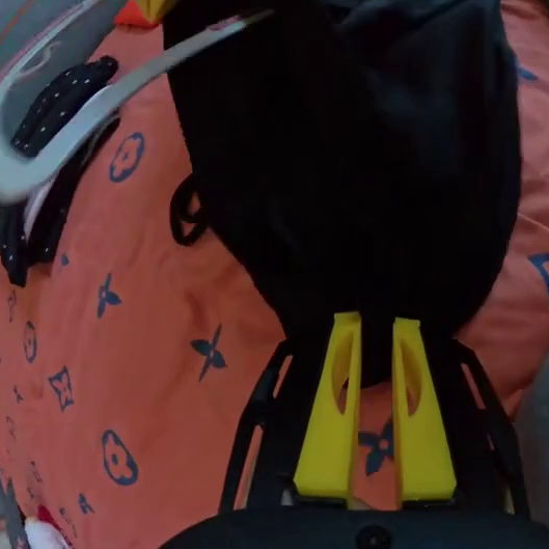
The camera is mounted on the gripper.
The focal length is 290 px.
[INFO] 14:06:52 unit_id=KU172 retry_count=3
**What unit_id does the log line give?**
KU172

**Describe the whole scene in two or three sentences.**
A gripper with two yellow fingers points at a large black piece of fabric lying on an orange-pink cover with dark floral motifs. At the upper left, a pale curved object passes in front of a dark cloth with white dots. The lighting is rather dim.

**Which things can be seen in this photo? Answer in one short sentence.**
There is a patterned bed covering, a large piece of black fabric, a dark polka-dot cloth, a pale curved object and a gripper with two fingers.

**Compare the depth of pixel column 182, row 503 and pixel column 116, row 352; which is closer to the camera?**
Pixel column 182, row 503

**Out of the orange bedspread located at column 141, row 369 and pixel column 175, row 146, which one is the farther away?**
Pixel column 175, row 146

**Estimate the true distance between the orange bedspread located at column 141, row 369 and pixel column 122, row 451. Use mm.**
127 mm

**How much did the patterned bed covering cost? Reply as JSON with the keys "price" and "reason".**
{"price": null, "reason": "The photo can't show what it cost."}

